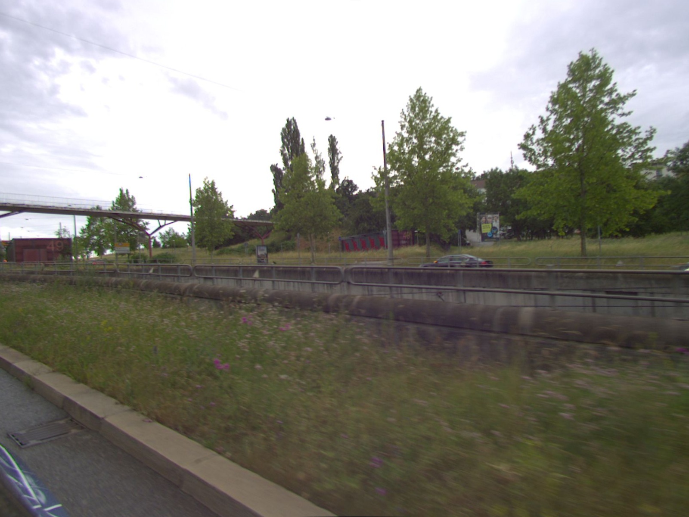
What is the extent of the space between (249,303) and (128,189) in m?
82.1

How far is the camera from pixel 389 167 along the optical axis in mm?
35049

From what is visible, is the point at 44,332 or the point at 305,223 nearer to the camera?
the point at 44,332

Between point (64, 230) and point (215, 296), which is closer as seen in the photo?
point (215, 296)

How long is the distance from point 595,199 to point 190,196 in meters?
45.7

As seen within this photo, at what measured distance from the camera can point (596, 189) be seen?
26.0 metres

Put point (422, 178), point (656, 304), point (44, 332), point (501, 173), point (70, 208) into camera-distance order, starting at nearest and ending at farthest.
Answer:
point (44, 332), point (656, 304), point (422, 178), point (70, 208), point (501, 173)

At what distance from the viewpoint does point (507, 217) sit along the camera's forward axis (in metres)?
60.3

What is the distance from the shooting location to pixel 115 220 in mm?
76308

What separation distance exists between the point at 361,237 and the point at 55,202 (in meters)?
39.3

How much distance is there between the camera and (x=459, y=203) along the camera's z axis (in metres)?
34.0

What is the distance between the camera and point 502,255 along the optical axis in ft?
109

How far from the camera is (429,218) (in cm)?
3328

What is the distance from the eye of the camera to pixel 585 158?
26.6 meters

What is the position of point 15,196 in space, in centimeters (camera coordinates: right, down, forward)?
(-3958, -729, 5310)

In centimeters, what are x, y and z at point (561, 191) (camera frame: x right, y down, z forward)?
(1326, -399, 2581)

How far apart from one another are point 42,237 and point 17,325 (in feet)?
126

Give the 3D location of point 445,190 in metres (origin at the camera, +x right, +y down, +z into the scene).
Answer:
(7.81, -5.13, 32.96)

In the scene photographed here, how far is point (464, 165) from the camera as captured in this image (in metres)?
37.4

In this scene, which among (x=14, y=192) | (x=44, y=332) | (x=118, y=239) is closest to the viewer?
(x=44, y=332)

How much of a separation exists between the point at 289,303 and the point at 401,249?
46.0 m

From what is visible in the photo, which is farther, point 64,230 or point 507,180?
point 507,180

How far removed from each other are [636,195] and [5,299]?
3006 centimetres
